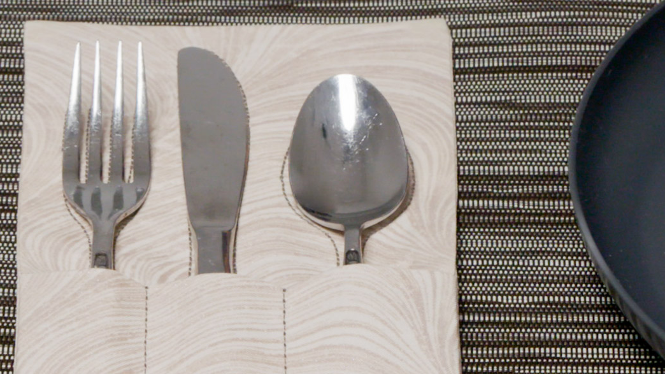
Planning a pinch grasp: is the fork narrower than the 6.8 centimetres finger gap? Reply YES or NO.
Answer:
YES
How much is the width of the spoon? In centimeters, please. Reply in plain English.
Answer:
Side to side, the width of the spoon is about 3.8 centimetres.
Could a parallel gripper set to 5 centimetres close around the knife? Reply YES or NO.
Answer:
YES
distance camera the cream silverware holder
In centimeters, please. Reply in plain English.
Answer:
Along the camera's viewing axis, the cream silverware holder is 39.4 centimetres out.
